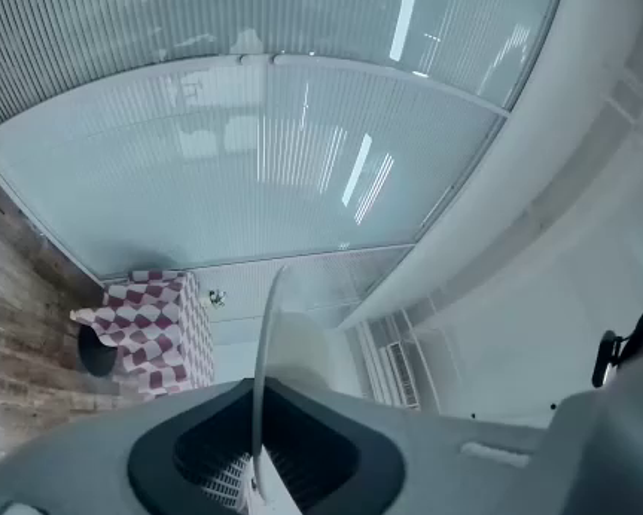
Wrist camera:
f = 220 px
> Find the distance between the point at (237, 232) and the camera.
around 115 centimeters
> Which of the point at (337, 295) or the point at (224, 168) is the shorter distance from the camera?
the point at (224, 168)
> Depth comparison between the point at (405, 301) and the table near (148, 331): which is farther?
the point at (405, 301)
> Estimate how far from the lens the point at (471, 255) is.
around 236 centimeters
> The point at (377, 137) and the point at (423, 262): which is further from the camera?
the point at (423, 262)
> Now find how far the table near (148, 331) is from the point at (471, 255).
around 289 centimeters
